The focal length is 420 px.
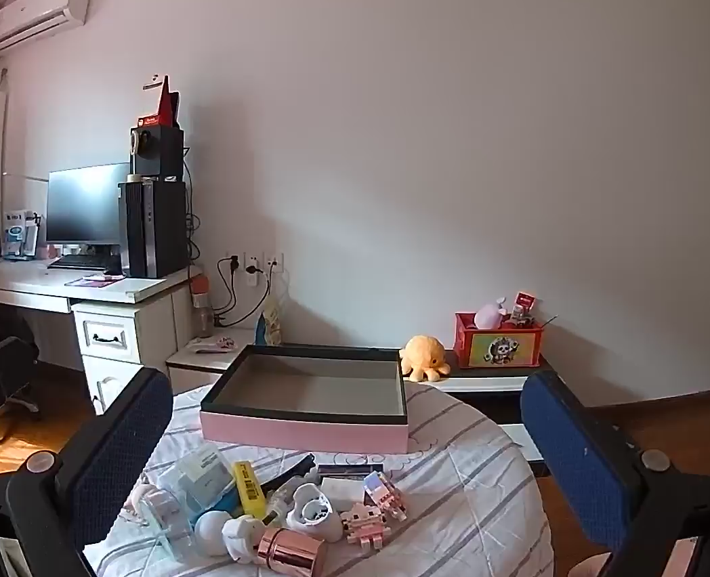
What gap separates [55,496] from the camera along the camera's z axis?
0.207 feet

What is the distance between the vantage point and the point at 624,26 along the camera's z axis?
4.623 ft

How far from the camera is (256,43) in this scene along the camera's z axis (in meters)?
1.566

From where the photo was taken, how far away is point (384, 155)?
1.629 meters

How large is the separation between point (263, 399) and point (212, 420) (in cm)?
13.3

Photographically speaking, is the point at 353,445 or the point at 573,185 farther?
the point at 573,185

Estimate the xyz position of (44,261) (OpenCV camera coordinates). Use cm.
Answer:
(-163.1, -11.0, 175.3)

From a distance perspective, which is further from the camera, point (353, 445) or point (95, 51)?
point (95, 51)

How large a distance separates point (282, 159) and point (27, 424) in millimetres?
1779

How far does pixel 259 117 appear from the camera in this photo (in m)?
1.630

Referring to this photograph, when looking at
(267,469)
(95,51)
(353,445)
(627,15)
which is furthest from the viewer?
(95,51)

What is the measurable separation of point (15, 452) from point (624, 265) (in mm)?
2836

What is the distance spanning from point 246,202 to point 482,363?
45.83 inches

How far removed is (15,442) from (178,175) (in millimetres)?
1449

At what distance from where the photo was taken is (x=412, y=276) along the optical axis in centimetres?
171.4

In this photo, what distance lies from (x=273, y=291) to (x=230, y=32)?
1192 millimetres

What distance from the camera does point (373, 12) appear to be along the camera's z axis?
1510 millimetres

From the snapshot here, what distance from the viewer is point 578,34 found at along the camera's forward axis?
145.0 centimetres

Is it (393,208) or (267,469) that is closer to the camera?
(267,469)

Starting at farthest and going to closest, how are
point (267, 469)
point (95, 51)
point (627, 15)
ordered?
point (95, 51) → point (627, 15) → point (267, 469)

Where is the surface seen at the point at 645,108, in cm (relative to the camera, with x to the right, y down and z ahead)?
(138.6, -81.5, 148.4)

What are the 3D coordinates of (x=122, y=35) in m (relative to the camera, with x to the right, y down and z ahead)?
(-1.181, -1.260, 1.585)

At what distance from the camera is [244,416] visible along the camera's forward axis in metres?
0.528
